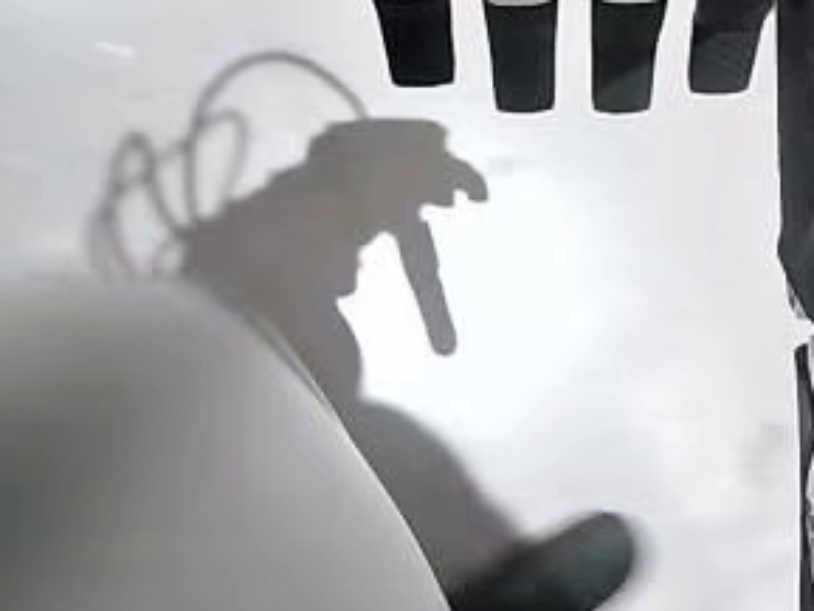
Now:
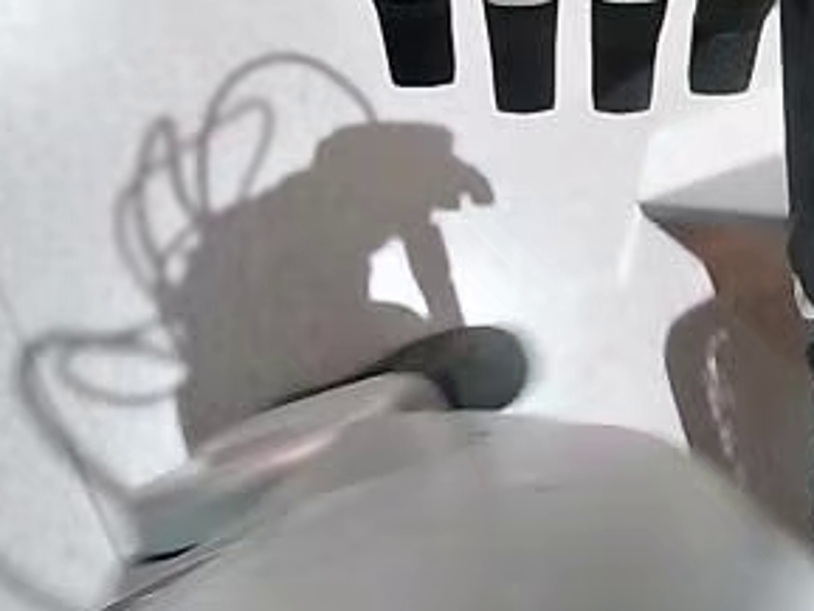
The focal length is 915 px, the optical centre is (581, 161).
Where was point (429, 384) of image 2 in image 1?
hidden
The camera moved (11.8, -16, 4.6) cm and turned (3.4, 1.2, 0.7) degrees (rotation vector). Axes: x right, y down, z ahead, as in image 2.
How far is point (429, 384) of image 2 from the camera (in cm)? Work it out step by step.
In image 1: hidden, so can't triangulate
Depth ≈ 58.2 cm
